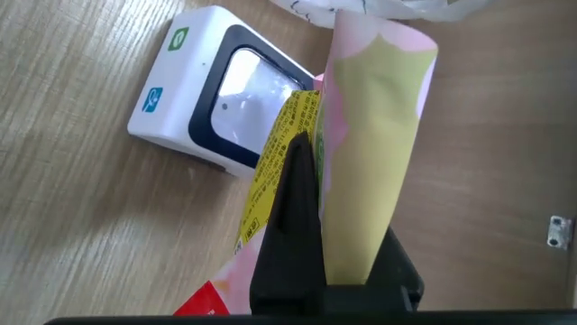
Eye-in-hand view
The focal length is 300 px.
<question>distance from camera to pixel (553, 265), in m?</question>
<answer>Around 0.277 m.</answer>
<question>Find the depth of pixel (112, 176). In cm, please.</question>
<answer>Roughly 21.7 cm from the viewpoint.</answer>
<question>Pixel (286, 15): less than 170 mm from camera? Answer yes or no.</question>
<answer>No</answer>
